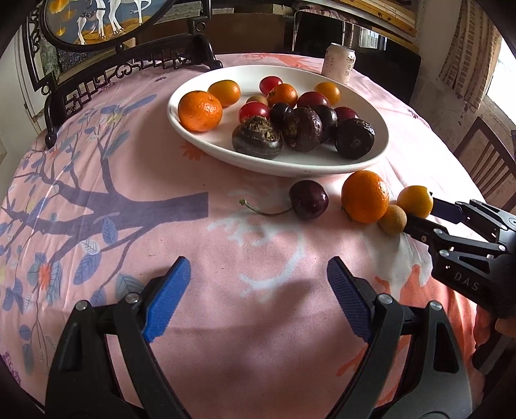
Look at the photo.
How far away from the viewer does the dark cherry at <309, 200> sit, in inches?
around 5.1in
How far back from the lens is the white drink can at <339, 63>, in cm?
around 30.1cm
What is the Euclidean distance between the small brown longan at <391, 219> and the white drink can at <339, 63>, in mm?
around 347mm
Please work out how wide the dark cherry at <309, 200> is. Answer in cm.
around 2.6cm
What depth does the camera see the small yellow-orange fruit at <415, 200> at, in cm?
around 13.0cm
